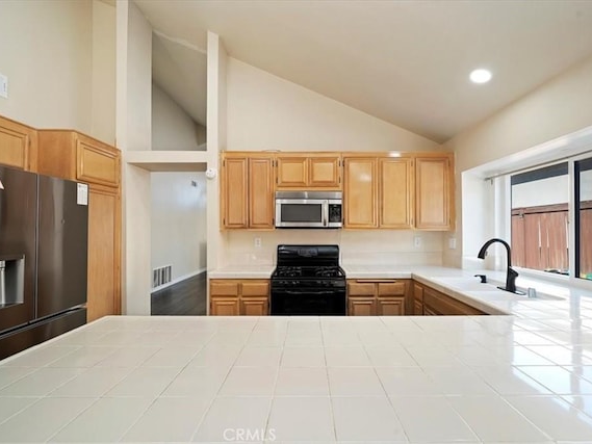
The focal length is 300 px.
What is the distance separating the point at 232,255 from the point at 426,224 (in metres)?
2.19

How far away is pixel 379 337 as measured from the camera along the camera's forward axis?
1.13 metres

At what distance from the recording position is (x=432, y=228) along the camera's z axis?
322 centimetres

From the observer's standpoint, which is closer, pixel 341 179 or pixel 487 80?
pixel 487 80

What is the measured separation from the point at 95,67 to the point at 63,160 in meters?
1.55

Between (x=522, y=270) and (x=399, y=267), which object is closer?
(x=522, y=270)

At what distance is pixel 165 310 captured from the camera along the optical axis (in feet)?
14.4

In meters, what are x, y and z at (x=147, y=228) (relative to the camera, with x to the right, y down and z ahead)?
(-1.56, 0.07, 3.30)

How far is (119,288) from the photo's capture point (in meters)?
2.79

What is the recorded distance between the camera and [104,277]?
2574 millimetres

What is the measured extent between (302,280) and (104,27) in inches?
126

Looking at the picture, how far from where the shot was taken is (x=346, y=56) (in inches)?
102

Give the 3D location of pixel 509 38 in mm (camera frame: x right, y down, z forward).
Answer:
(1255, -1075, 1732)

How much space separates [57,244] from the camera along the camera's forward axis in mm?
1961

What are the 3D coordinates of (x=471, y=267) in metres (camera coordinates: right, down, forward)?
(1.80, 0.47, 3.04)

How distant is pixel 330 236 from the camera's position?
3.54 meters

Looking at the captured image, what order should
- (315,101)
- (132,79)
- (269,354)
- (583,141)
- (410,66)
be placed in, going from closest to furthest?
(269,354), (583,141), (410,66), (132,79), (315,101)

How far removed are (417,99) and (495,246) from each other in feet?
5.34

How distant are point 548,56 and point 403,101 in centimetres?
127

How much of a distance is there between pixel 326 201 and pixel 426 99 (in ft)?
4.35

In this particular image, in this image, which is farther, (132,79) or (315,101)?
(315,101)

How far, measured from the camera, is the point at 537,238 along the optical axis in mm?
2549

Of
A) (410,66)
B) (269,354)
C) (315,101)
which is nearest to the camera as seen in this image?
(269,354)
